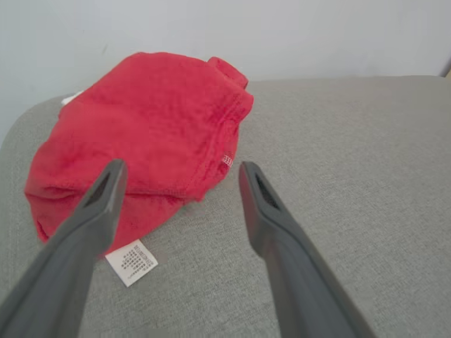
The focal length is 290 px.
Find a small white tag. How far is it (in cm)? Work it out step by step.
Pixel: (130, 260)
Endpoints: (115, 271), (146, 249)
Size in the image = √((146 − 115)² + (271 − 249)²) = 38 px
Real size ≈ 2.5 cm
Distance = focal length × real size / size in the image = 290 × 2.5 / 38 = 19.1 cm
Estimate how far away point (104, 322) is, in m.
0.171
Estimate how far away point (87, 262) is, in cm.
7.6
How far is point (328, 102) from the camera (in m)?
0.415
